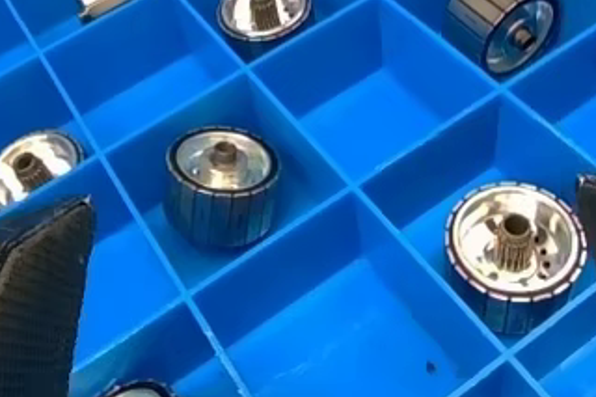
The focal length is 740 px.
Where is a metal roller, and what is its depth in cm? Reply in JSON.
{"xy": [222, 170], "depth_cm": 22.1}
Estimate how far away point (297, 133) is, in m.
0.216
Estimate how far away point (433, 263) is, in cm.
21.2
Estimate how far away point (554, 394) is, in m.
0.181
